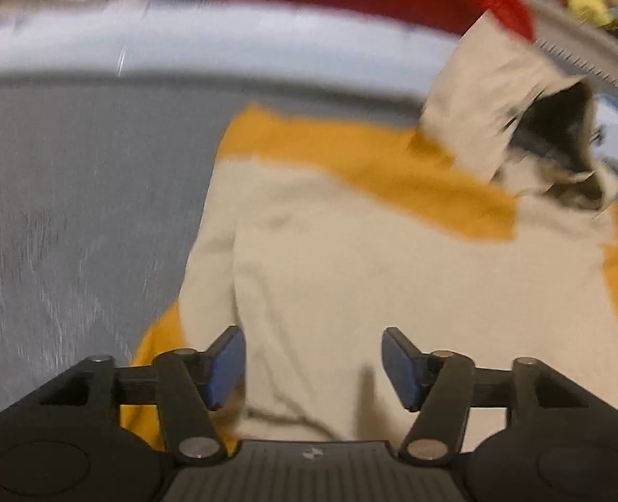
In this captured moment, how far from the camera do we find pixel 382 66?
43.6 centimetres

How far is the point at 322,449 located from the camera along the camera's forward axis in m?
0.062

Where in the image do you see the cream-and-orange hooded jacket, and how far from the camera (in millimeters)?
(378, 269), 254 millimeters

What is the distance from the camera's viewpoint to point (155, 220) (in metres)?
0.271

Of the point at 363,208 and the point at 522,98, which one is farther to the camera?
the point at 522,98

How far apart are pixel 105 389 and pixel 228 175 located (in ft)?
0.707

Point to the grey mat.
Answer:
(39, 206)

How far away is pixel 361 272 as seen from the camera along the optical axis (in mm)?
249

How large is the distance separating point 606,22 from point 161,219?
1339mm

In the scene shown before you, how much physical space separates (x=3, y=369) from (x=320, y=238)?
0.230 metres

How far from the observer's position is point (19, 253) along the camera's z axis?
231 mm

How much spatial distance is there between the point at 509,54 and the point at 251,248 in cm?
37.3

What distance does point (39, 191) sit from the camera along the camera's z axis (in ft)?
0.889

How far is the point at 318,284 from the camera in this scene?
0.768ft

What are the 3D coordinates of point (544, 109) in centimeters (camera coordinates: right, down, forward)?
(27.5, -16.4, 36.9)

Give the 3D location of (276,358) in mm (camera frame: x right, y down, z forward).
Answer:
(-17, 55, 195)

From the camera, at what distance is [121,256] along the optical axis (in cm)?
24.7

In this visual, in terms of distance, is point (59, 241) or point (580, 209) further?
point (580, 209)
